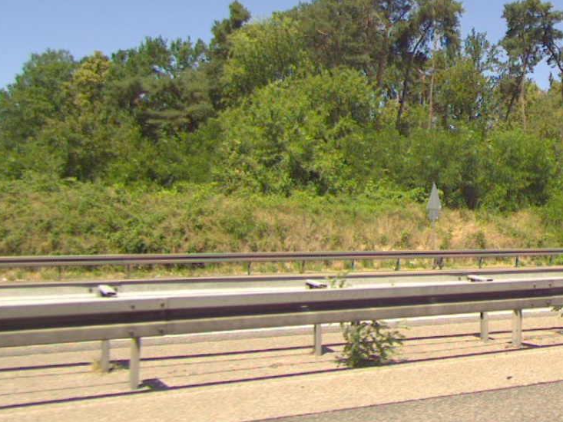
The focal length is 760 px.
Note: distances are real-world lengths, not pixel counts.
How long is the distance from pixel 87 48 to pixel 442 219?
2073 inches

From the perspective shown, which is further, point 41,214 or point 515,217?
point 515,217

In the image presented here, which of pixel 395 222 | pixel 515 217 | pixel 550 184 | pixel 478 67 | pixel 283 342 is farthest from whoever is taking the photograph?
pixel 478 67

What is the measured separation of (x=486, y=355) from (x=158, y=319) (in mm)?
3015

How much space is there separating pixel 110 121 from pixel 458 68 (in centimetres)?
4093

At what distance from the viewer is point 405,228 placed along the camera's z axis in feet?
109

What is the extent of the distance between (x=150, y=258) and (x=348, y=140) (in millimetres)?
17003

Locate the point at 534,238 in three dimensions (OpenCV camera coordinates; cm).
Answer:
(1227, 131, 3531)

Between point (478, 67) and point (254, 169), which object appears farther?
point (478, 67)

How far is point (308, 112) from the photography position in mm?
36190

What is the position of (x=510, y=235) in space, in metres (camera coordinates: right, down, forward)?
(10.78, 1.11, 34.62)

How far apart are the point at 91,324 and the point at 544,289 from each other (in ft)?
14.7

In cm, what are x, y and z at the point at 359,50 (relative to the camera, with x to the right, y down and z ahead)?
(503, -992, 4841)

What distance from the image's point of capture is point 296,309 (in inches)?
261

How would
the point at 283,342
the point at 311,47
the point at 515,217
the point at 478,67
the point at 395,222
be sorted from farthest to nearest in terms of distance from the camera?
the point at 478,67 → the point at 311,47 → the point at 515,217 → the point at 395,222 → the point at 283,342

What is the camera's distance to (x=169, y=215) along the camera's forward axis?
29.2 meters

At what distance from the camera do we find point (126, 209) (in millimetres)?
29032

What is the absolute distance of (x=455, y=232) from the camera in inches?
1319

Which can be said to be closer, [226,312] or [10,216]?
[226,312]

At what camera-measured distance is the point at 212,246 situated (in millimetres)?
26979

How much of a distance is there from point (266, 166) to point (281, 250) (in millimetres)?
8390

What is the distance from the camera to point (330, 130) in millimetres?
45253

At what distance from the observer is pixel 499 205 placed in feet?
125
